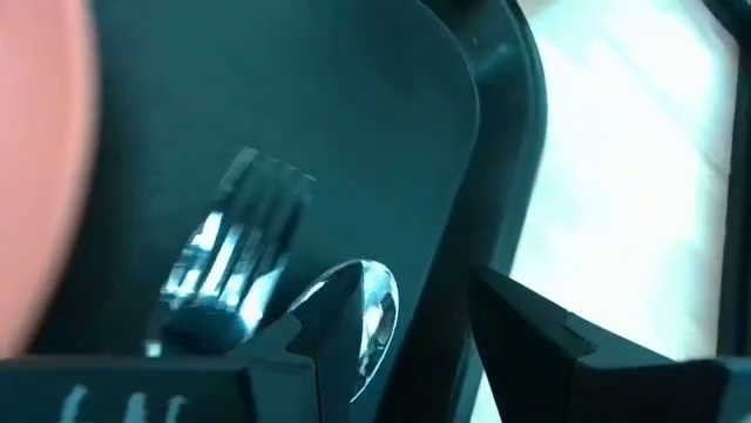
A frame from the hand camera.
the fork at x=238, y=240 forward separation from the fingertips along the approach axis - 0.9 cm.
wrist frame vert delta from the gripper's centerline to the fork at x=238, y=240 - 0.7 cm up.
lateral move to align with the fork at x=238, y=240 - 5.3 cm left.
